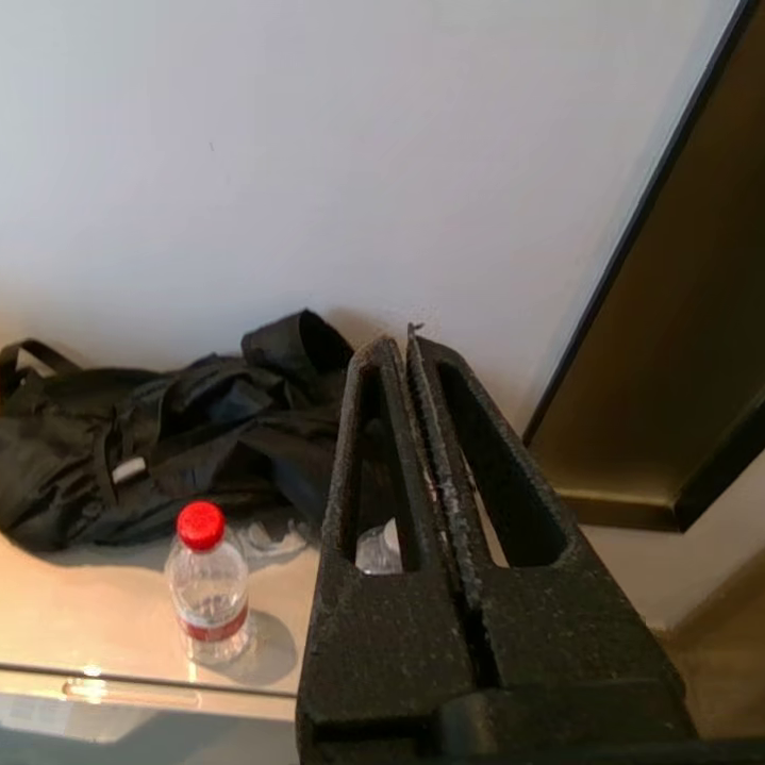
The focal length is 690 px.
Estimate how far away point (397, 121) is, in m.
0.61
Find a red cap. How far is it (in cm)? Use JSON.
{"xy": [199, 518], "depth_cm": 49.8}
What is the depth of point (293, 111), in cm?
60.9
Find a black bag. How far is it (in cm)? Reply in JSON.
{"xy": [109, 444], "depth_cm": 72.1}
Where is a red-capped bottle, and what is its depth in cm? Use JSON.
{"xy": [208, 569], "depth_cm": 51.9}
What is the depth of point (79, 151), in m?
0.65
